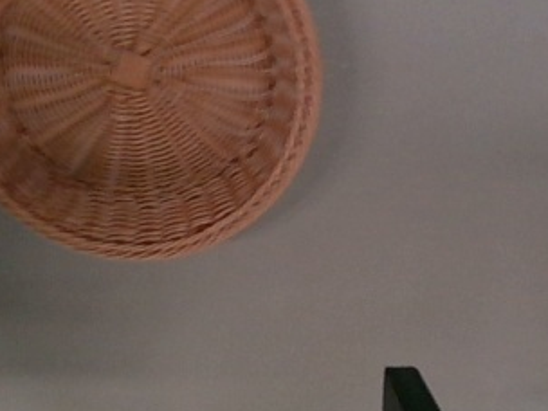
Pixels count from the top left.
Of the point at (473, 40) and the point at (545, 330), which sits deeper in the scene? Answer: the point at (545, 330)
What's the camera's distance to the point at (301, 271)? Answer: roughly 633 millimetres
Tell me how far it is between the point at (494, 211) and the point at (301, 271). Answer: roughly 176 millimetres
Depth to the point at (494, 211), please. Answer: roughly 606 millimetres
